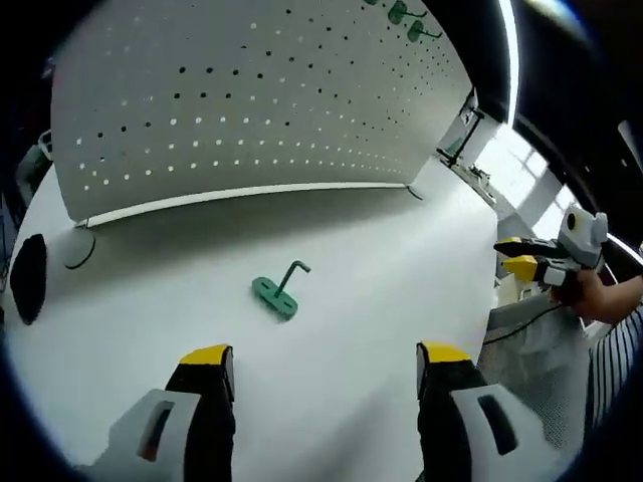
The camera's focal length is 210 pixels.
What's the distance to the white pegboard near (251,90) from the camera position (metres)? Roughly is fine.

0.16

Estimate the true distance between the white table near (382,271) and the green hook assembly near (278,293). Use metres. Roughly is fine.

0.14

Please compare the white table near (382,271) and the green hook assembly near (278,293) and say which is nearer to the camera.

green hook assembly

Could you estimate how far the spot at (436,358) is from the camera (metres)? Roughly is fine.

0.08

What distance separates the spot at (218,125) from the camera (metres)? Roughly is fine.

0.17

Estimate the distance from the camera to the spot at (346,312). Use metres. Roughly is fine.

0.20

